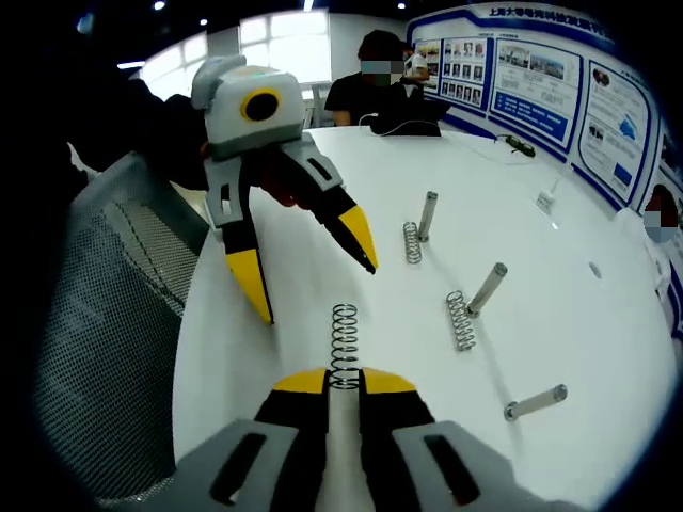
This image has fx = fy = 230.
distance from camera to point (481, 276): 20.3 cm
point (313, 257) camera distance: 22.3 cm
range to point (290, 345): 16.0 cm
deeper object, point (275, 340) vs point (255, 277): Point (275, 340)
